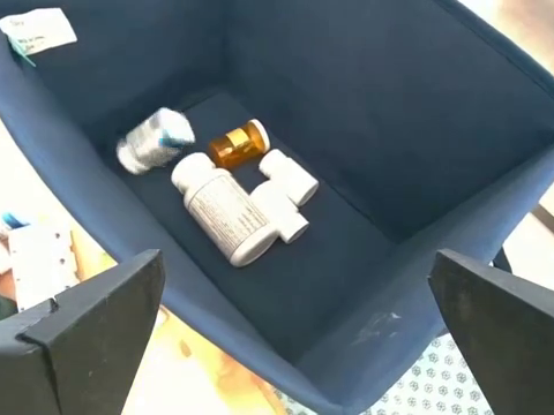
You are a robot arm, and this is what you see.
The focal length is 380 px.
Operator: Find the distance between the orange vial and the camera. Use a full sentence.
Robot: The orange vial is at a depth of 46.8cm.
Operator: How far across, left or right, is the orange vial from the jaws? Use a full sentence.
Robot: The left/right displacement of the orange vial relative to the tool tip is 5.2cm to the left.
